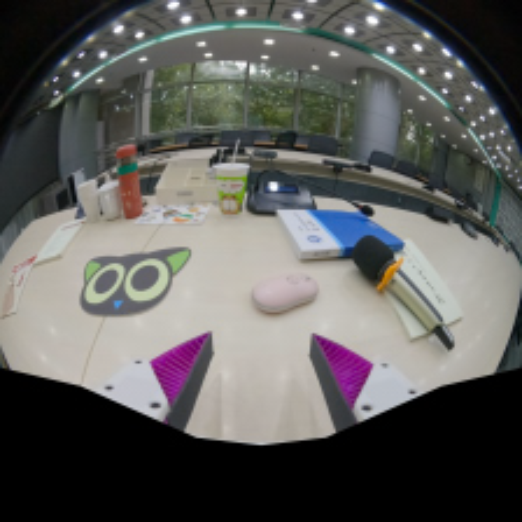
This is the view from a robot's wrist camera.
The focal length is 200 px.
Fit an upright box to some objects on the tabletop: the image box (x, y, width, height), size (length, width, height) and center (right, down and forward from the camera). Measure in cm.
pink computer mouse: [252, 273, 67, 39]; [9.7, 4.4, 3.0]; [3.5, 5.0, 29.1] cm

